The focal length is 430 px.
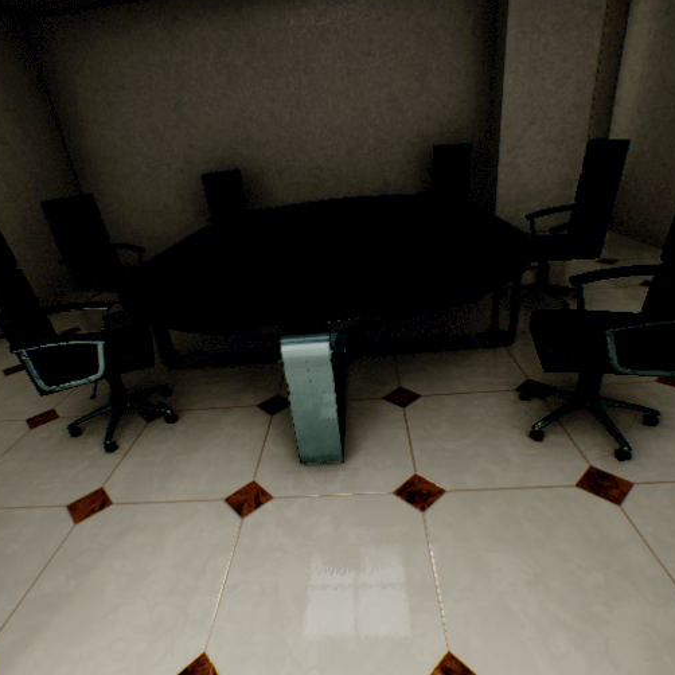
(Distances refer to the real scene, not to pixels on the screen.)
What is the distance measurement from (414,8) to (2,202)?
4.96 meters

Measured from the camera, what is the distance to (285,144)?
5558 millimetres

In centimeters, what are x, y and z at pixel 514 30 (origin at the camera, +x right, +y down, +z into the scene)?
(185, -321, 469)

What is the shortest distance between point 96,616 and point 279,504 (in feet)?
2.44

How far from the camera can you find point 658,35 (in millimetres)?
4467

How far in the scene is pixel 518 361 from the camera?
277 centimetres

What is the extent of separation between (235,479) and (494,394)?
1.48m

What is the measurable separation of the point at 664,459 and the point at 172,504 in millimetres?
2167

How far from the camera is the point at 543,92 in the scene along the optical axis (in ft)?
16.1

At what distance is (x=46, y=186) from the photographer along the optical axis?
5.19 metres

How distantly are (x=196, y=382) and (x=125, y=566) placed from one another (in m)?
1.43

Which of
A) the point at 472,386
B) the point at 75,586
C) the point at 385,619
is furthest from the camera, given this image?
the point at 472,386

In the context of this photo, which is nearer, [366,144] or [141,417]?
[141,417]

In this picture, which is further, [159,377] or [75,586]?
[159,377]

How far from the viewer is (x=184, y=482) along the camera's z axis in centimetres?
202

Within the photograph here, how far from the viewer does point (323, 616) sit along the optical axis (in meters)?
1.37

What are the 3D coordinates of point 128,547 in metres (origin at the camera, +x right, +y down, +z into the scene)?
(-0.85, 0.86, 1.69)

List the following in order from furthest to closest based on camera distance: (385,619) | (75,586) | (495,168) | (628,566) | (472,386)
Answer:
(495,168) > (472,386) > (75,586) > (628,566) > (385,619)

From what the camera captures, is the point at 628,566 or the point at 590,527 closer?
the point at 628,566

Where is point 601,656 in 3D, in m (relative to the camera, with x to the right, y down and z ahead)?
(0.75, 0.91, 1.21)

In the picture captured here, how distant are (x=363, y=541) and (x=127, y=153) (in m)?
5.87

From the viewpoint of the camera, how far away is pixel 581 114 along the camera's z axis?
4.99m

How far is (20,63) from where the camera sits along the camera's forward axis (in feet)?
16.3
